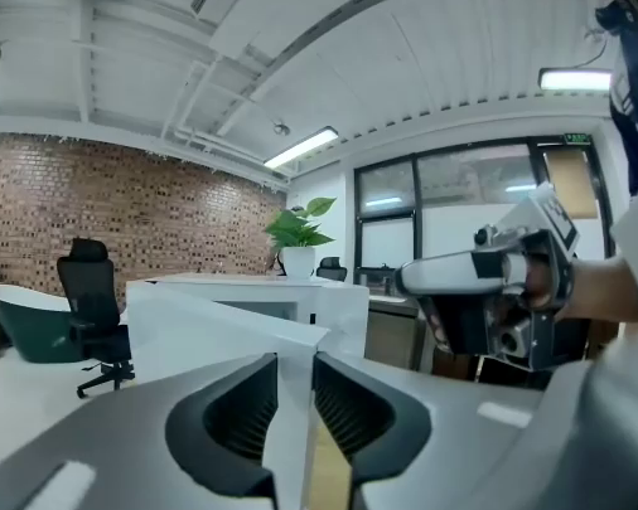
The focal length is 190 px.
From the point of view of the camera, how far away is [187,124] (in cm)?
202.2

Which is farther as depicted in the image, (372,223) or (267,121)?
(372,223)

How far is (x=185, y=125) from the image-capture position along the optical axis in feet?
6.685

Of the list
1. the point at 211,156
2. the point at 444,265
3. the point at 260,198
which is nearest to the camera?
the point at 444,265

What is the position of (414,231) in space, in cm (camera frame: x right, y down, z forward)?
(129.6, -33.3, 246.9)

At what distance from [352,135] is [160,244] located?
3098 millimetres

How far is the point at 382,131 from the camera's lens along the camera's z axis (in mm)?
2399

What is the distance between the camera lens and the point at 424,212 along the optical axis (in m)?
2.450

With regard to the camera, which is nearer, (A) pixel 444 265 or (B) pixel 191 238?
(A) pixel 444 265

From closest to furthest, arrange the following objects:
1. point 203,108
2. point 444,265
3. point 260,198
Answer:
1. point 444,265
2. point 203,108
3. point 260,198

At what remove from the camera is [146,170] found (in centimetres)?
183.8

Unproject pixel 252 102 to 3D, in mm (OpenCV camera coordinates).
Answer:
(-669, -1633, 1654)

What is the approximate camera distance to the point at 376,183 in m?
2.885

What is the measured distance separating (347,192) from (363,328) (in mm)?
2807

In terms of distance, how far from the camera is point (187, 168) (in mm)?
2269

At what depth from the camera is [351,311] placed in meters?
0.368

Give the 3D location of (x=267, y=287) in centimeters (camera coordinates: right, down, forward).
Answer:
(-7.8, 5.0, 28.0)

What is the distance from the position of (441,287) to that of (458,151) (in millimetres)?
3092

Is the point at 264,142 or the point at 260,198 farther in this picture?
the point at 260,198

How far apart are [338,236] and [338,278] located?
72.5 cm

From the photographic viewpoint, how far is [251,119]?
2143mm

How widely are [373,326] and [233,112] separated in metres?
2.683

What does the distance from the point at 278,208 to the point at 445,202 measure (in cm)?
280.6
